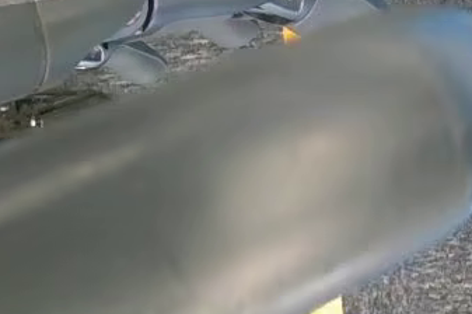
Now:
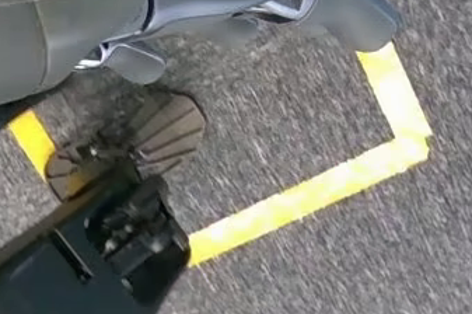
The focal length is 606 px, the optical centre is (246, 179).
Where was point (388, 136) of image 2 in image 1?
out of view
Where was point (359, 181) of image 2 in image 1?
out of view
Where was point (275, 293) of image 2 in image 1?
out of view
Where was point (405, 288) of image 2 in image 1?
out of view
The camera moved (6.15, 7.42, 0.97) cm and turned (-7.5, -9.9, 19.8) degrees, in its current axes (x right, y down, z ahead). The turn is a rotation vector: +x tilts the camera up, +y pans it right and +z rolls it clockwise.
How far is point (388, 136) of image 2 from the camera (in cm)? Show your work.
Match in image 1: out of view, so can't triangulate
Estimated depth ≈ 61.9 cm
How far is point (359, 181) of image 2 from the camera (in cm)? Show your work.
Match in image 1: out of view, so can't triangulate
Estimated depth ≈ 63.9 cm
